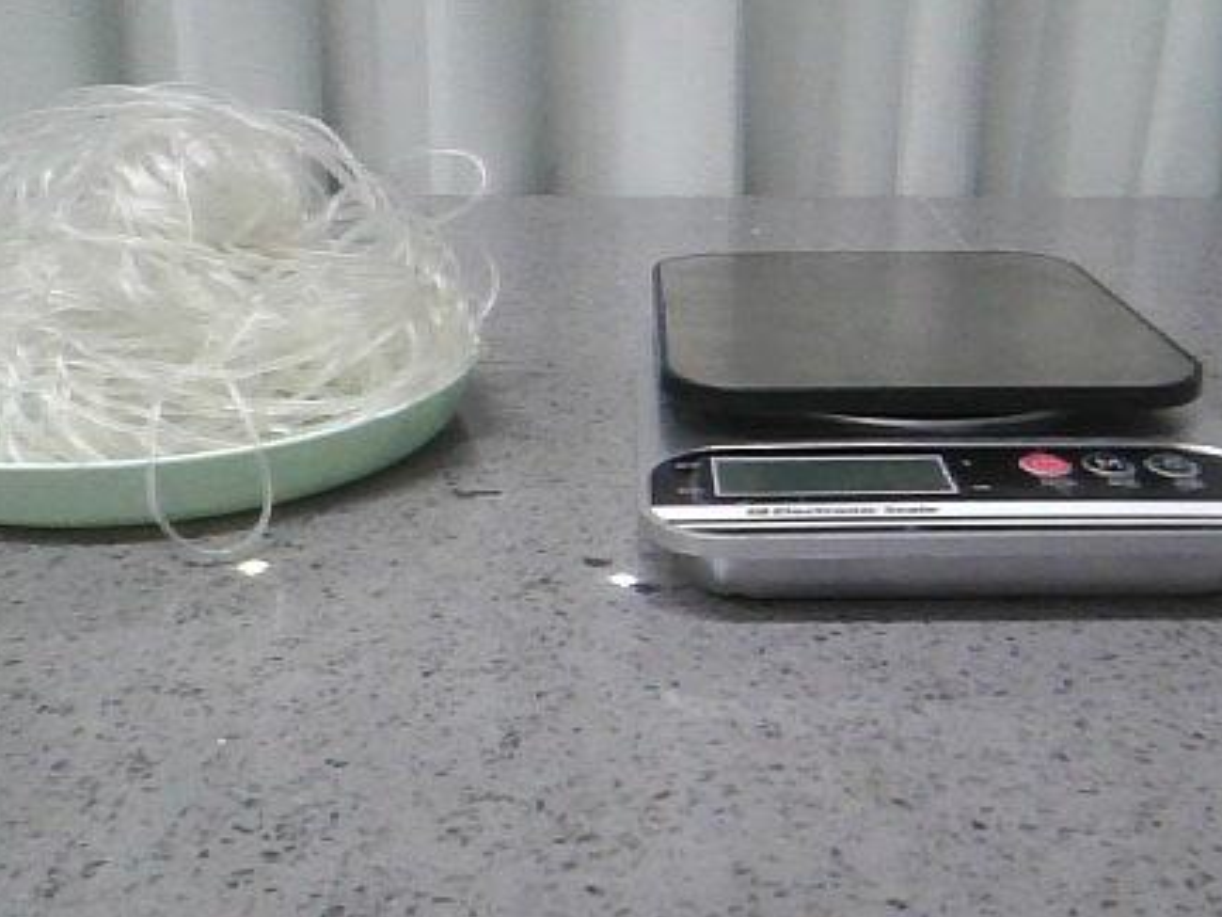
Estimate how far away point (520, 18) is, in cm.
76.7
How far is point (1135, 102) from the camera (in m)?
0.79
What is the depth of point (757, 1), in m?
0.79
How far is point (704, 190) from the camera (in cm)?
76.2
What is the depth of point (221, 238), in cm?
37.4
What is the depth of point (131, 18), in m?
0.80
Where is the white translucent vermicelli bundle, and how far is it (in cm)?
(142, 272), 34.3 cm
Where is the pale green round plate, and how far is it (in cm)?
(83, 438), 34.3 cm
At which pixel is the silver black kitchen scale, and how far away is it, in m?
(915, 427), 0.343 m
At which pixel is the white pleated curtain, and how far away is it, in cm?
(591, 40), 80.4 cm
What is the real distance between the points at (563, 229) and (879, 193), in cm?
19.2
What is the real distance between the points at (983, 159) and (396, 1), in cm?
34.7
